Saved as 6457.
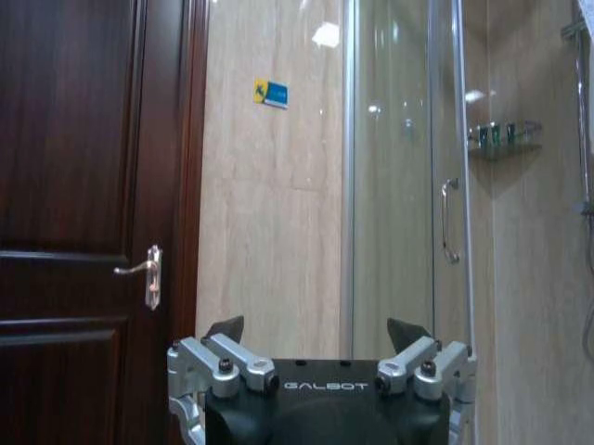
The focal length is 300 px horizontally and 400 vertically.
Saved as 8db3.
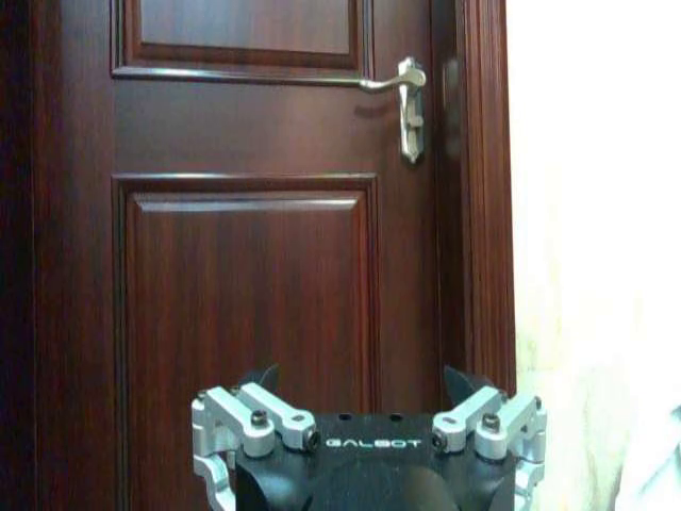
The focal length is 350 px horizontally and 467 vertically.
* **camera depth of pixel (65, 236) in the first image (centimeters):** 84.0
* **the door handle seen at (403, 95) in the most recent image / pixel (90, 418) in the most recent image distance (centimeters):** 66.6
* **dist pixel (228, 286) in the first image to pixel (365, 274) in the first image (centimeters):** 45.2
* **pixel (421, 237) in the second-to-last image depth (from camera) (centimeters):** 80.2
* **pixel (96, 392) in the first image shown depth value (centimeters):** 84.6
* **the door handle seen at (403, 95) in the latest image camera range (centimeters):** 63.2
